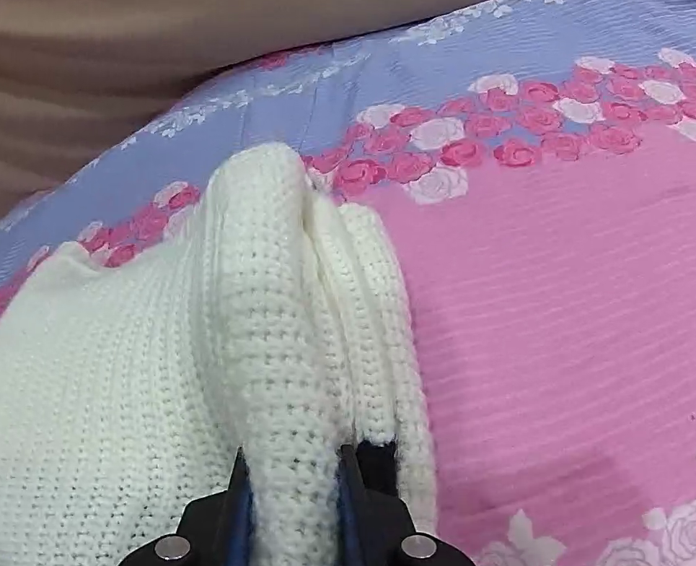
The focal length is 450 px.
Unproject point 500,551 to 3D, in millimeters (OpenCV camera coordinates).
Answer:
(51, 82, 116)

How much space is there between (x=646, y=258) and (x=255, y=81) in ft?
1.409

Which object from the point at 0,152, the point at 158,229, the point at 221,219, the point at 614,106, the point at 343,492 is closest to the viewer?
the point at 343,492

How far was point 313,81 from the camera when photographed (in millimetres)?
404

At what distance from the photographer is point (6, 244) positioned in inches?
17.79

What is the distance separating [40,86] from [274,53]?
12.45 inches

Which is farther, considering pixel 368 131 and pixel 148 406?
pixel 368 131

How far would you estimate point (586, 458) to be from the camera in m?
0.127

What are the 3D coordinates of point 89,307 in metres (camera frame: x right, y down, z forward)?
(-0.133, 0.009, 0.202)

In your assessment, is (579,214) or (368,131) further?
(368,131)

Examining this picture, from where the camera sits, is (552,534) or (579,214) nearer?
(552,534)

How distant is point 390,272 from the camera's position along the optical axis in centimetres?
18.1

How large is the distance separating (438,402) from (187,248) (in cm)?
13.4

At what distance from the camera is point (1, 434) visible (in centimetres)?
15.2

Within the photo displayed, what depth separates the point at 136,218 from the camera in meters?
0.360

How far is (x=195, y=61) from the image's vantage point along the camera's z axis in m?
0.466

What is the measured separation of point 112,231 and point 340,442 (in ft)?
1.098

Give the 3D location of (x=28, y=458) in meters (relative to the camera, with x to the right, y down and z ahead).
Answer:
(-0.134, 0.071, 0.141)

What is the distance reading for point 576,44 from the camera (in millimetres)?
306

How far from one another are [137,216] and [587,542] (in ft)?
1.288

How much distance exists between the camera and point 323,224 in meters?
0.189

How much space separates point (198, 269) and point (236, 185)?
4.5 centimetres

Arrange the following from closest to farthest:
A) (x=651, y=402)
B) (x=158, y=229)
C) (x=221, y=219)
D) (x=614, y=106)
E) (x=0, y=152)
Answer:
(x=651, y=402), (x=221, y=219), (x=614, y=106), (x=158, y=229), (x=0, y=152)
